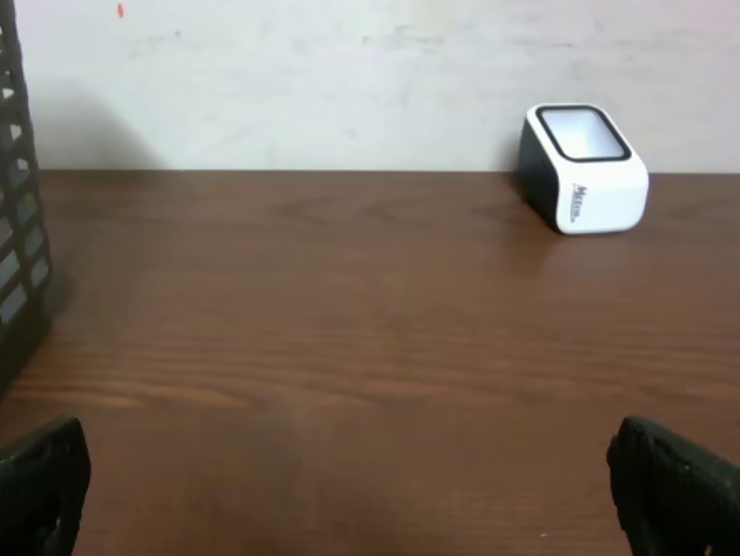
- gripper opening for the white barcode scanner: 119 mm.
